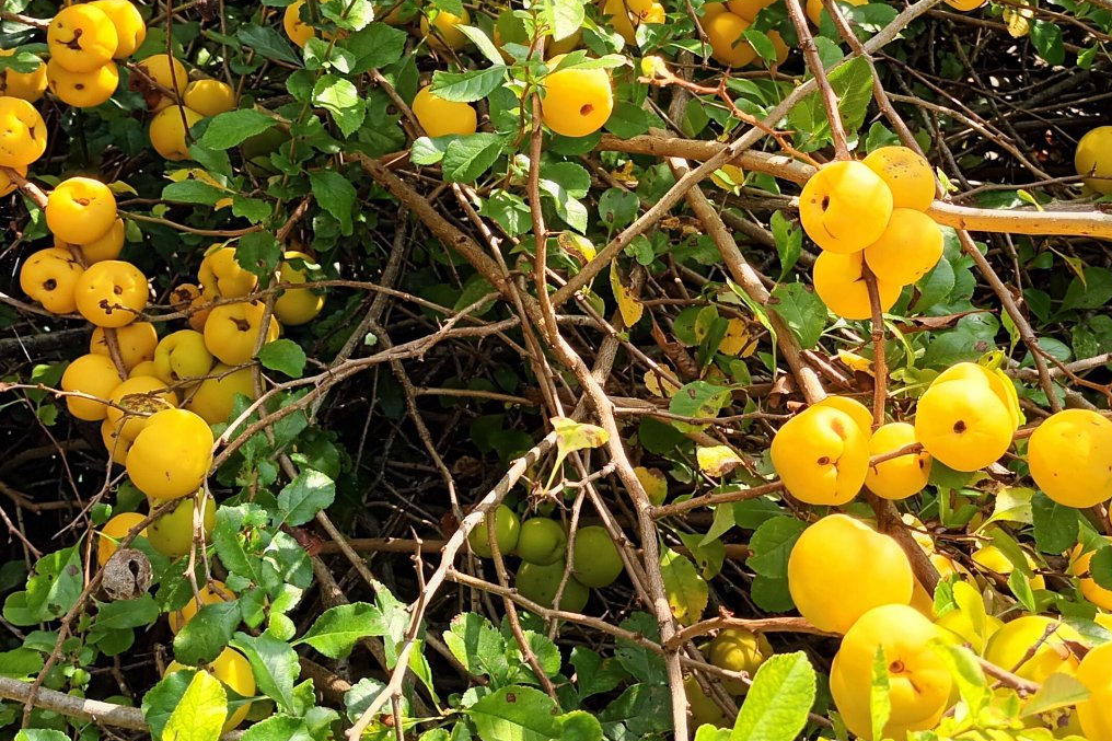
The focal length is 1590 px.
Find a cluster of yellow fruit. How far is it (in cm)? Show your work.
Pixel: (870, 229)
Endpoints: (848, 319), (891, 146)
Span in the image = sqrt((891 - 848)^2 + (319 - 146)^2) = 178 px
Physical span: about 6.9 cm
Depth = focal length * physical span / span in the image = 1590 * 6.9 / 178 = 61.6 cm
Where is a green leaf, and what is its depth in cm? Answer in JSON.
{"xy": [772, 711], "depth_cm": 50.0}
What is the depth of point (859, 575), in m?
0.562
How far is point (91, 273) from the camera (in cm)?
83.4
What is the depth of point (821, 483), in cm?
59.6
